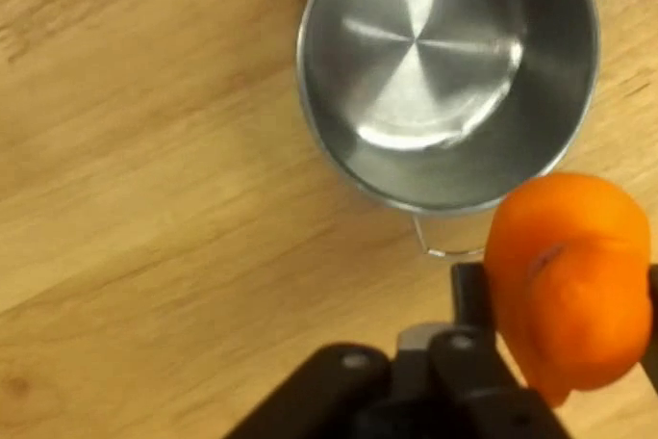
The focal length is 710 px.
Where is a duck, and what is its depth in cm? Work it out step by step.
Position in the image: (569, 216)
Endpoints: (552, 173), (596, 389)
Apparent span = sqrt((596 - 552)^2 + (389 - 173)^2) = 220 px
Actual span ≈ 5.0 cm
Distance from the camera = focal length * actual span / apparent span = 710 * 5.0 / 220 = 16.1 cm
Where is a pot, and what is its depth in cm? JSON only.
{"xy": [560, 67], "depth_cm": 25.4}
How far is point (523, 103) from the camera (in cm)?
27.0
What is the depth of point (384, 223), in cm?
30.5
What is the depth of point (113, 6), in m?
0.251
